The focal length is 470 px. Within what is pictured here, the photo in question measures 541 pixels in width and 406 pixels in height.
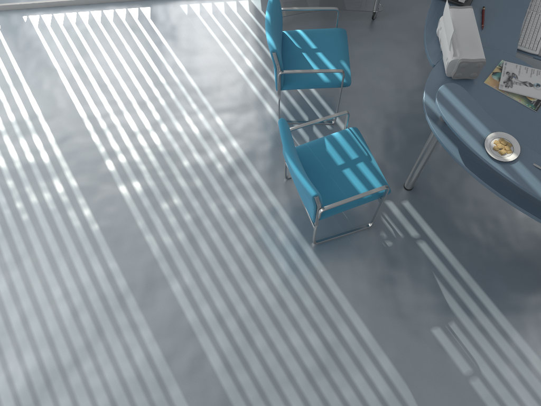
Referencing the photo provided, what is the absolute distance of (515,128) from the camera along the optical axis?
2.36 metres

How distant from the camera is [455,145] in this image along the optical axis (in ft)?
7.64

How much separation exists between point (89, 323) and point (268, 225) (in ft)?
3.98

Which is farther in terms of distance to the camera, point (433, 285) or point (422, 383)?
point (433, 285)

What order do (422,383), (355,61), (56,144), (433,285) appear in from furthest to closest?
(355,61), (56,144), (433,285), (422,383)

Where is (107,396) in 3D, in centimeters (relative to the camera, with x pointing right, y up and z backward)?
(-89, -106, -256)

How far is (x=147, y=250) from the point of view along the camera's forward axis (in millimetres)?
2923

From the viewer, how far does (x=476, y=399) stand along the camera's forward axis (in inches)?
99.5

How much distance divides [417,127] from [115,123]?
213cm

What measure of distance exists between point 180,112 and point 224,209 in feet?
2.76

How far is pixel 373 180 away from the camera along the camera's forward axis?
2.65 meters

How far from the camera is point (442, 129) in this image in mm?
2367

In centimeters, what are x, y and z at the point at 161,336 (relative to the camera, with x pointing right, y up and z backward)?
(-62, -77, -270)

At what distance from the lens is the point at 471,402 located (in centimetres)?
252

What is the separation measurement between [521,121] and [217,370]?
2.08 metres

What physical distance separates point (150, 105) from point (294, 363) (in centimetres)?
204

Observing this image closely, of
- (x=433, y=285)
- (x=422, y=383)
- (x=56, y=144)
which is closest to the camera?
(x=422, y=383)

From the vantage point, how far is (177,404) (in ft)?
8.34

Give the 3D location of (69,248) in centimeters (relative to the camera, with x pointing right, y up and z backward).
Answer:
(-126, -28, -294)

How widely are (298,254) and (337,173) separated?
57cm

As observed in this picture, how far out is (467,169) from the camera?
2.28 metres

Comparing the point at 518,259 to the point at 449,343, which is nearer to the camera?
the point at 449,343

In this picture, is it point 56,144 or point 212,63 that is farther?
point 212,63
